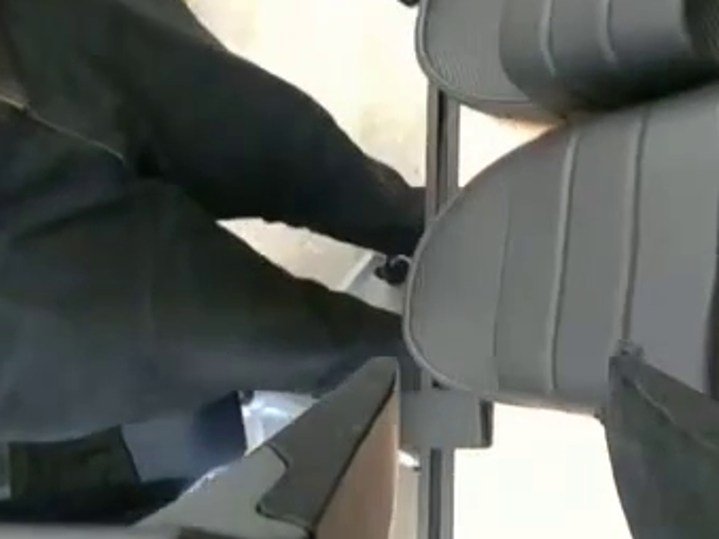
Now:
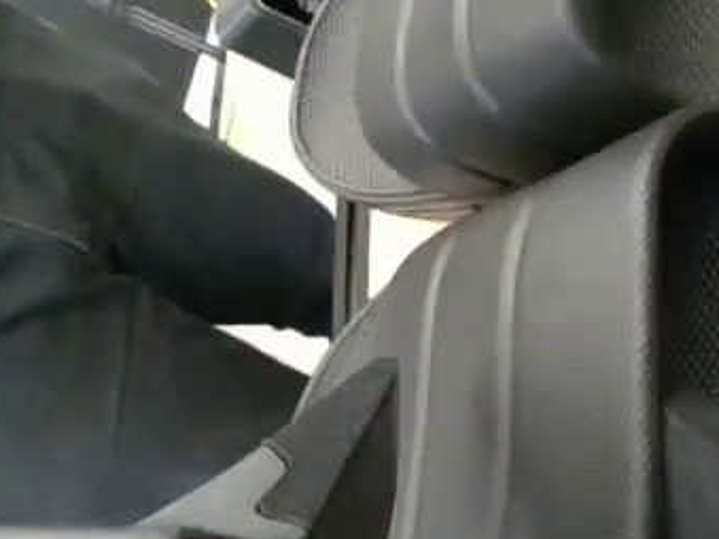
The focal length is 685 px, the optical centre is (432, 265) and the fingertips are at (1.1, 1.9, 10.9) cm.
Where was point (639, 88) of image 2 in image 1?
[706, 57]
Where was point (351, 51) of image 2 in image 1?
out of view
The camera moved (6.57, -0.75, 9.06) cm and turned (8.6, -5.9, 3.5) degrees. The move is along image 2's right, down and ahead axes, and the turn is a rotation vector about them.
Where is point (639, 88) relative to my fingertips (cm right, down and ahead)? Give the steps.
Match in image 1: (706, 57)
Lens distortion: small
Corrected for the turn = (706, 57) rotated by (-8.6, 5.9, -3.5) degrees = (769, 140)
Shift in x = 769 - 639 = 130 px
Pixels from centre = 769 - 432 = 337 px
Depth = (focal length × move right - pixels from centre × move ahead) / shift = (685 × 6.57 - 337 × 9.06) / 130 = (4500.45 - 3053.22) / 130 = 1447.23 / 130 = 11.1 cm
Right of the camera = (x - centre x) × depth / focal length = (639 - 432) × 11.1 / 685 = 3.4 cm
Down from the camera = (y - centre y) × depth / focal length = (88 - 265) × 11.1 / 685 = -2.9 cm
From the fingertips = (right, down, depth) - fingertips = (3.4, -2.9, 11.1) - (1.1, 1.9, 10.9) = (2.3, -4.8, 0.2) cm
Would closing now pinch that exact spot? no
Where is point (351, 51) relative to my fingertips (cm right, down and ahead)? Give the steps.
Match in image 1: out of view, so can't triangulate
Estimated depth ≈ 20.2 cm
Right of the camera = (x - centre x) × depth / focal length = (351 - 432) × 20.2 / 685 = -2.4 cm
Down from the camera = (y - centre y) × depth / focal length = (51 - 265) × 20.2 / 685 = -6.3 cm
From the fingertips = (right, down, depth) - fingertips = (-2.4, -6.3, 20.2) - (1.1, 1.9, 10.9) = (-3.5, -8.2, 9.3) cm
Would closing now pinch that exact spot? no
